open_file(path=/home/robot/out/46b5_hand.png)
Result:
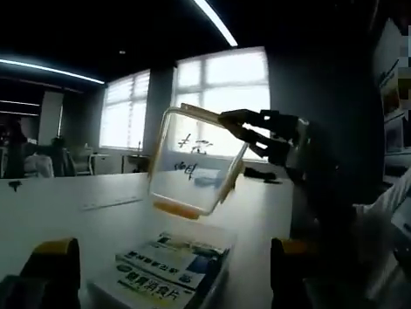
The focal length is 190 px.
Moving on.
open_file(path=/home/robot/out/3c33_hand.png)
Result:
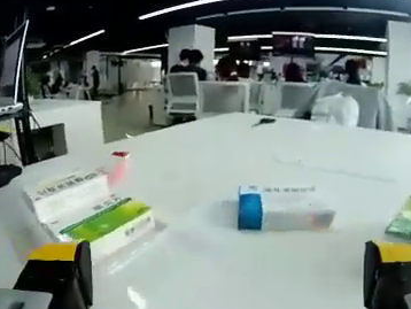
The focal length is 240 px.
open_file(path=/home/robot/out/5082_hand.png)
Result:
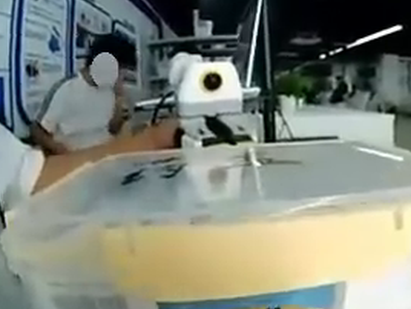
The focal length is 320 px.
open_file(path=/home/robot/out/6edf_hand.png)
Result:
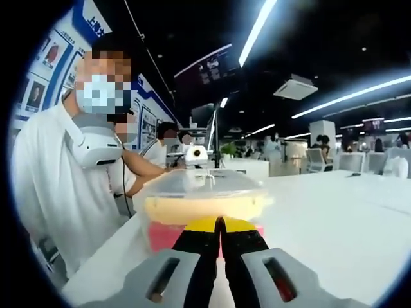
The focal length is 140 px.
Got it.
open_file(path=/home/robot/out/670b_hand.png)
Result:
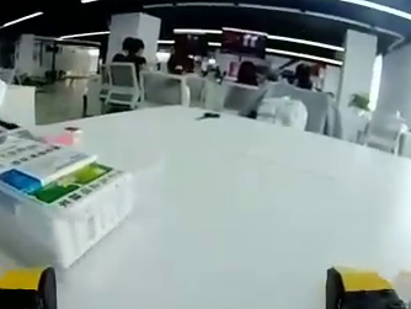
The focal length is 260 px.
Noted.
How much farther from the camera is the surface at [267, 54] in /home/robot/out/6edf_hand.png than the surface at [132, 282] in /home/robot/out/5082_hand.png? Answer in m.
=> 1.8 m.
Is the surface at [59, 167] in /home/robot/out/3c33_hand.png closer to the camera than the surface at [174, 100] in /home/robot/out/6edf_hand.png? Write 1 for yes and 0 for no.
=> 1
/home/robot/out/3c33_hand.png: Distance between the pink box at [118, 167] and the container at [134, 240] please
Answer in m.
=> About 0.2 m.
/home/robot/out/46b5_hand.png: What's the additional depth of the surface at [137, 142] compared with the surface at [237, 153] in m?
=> About 3.3 m.
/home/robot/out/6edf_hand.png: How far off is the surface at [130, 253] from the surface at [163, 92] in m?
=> About 4.1 m.
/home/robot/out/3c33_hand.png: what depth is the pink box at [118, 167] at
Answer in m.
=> About 0.5 m.
